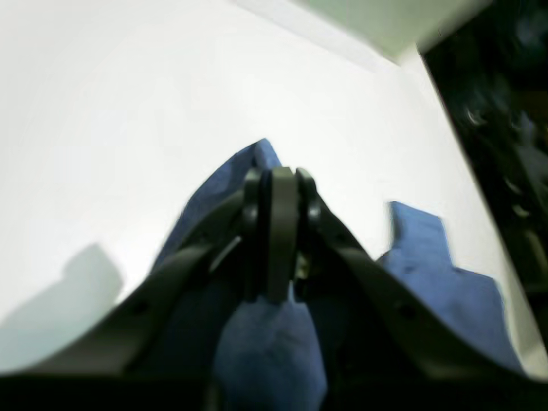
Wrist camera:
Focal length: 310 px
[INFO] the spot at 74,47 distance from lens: 251mm.
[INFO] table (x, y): 51,113
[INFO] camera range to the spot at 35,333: 173mm.
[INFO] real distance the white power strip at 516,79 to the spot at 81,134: No white power strip visible.
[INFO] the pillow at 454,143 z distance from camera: Not in the image.
